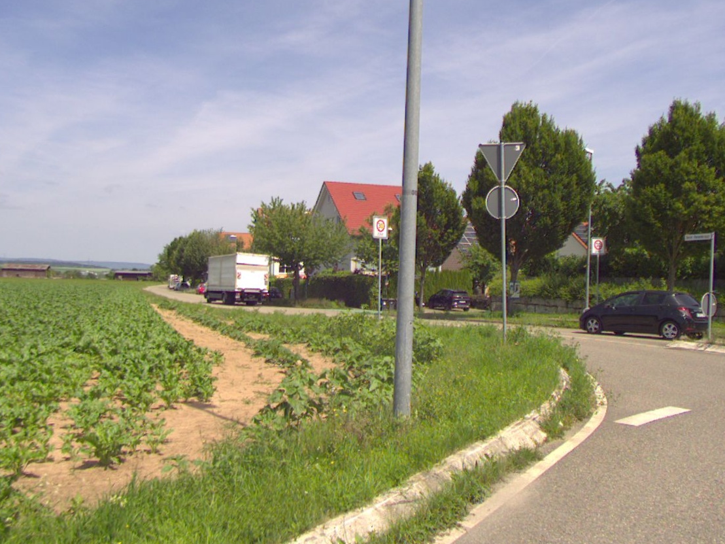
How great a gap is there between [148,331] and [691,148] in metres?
20.1

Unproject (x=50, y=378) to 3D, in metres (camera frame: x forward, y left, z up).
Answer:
(9.58, 4.74, -1.56)

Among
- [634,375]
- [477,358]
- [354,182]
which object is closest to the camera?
[634,375]

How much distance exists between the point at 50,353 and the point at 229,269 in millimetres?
33649

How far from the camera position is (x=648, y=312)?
2042cm

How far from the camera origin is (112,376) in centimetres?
1061

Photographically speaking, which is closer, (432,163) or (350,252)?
(432,163)

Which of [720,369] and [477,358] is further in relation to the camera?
[720,369]

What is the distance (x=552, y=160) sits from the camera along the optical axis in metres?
29.4

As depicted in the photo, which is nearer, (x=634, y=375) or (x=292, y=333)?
(x=634, y=375)

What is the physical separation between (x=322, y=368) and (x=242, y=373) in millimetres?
2318

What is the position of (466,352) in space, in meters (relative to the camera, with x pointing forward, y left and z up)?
(12.01, -1.86, -1.40)

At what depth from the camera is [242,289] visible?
148 ft

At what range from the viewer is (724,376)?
10.7m

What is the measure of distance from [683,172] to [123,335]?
20.1 meters

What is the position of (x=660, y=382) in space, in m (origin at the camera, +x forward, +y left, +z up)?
(9.70, -4.27, -1.53)

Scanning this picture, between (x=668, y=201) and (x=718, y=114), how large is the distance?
11.8 ft

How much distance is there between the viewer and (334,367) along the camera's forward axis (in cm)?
1489

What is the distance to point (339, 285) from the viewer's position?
53.1 meters

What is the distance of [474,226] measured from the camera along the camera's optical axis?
30920 millimetres

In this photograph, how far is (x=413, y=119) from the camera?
5564 mm

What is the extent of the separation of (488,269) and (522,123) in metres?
27.1

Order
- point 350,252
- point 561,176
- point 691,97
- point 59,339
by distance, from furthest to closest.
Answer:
point 350,252 > point 561,176 > point 691,97 > point 59,339
